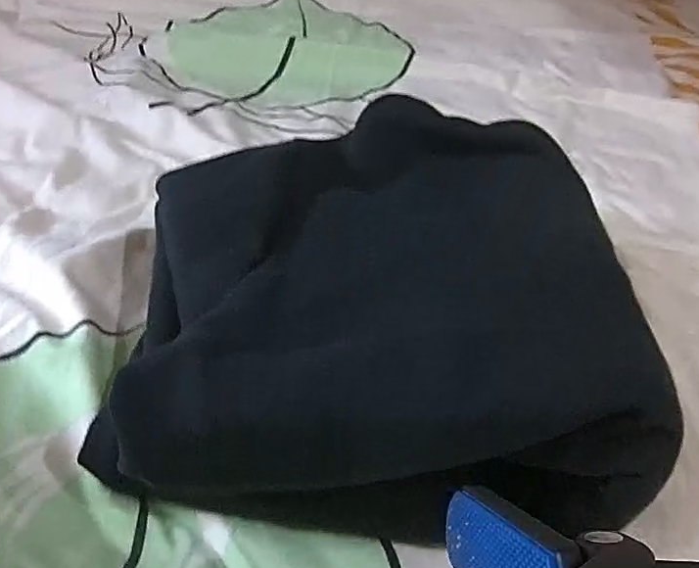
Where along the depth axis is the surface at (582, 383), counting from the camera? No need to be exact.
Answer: 21 cm
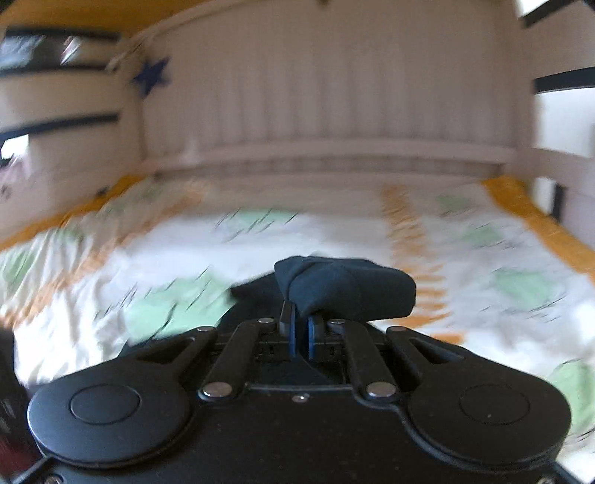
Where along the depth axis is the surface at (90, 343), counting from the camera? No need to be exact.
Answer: 33 cm
